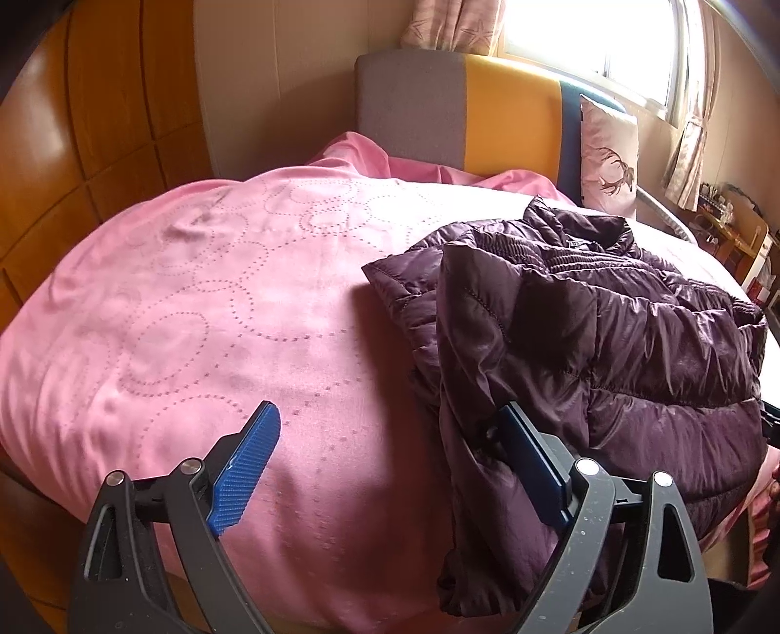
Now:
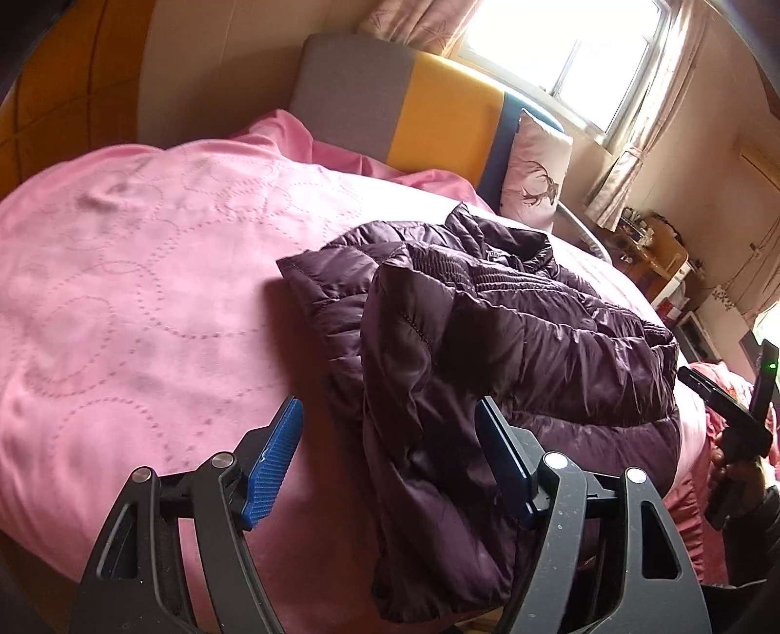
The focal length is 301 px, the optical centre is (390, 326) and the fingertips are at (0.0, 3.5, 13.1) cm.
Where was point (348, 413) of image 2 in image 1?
[429, 399]
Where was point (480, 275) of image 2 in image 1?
[554, 257]
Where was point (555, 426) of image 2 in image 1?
[637, 406]
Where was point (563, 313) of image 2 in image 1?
[642, 290]
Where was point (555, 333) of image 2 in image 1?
[632, 307]
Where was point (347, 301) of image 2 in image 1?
[428, 295]
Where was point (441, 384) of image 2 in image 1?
[515, 362]
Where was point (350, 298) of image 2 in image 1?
[431, 292]
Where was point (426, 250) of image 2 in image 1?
[493, 235]
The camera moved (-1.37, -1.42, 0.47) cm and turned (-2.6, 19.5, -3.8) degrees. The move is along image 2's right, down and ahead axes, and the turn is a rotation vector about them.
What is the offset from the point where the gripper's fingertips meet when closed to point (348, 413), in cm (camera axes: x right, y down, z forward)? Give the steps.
In image 1: (429, 399)
Lens distortion: too large to triangulate
Depth ≈ 17.0 cm
Right of the camera ≈ -2.4 cm
Down from the camera ≈ 5.1 cm
From the fingertips = (right, down, depth) - fingertips = (-2.4, 5.1, 17.0) - (0.0, 3.5, 13.1) = (-2.4, 1.6, 3.9) cm
If I closed now, would that point be between the fingertips? no
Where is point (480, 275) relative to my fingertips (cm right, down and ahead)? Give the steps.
In image 1: (554, 257)
Lens distortion: too large to triangulate
Depth ≈ 18.9 cm
Right of the camera ≈ 5.9 cm
Down from the camera ≈ -3.3 cm
From the fingertips = (right, down, depth) - fingertips = (5.9, -3.3, 18.9) - (0.0, 3.5, 13.1) = (5.9, -6.8, 5.8) cm
If I closed now, would that point be between the fingertips? no
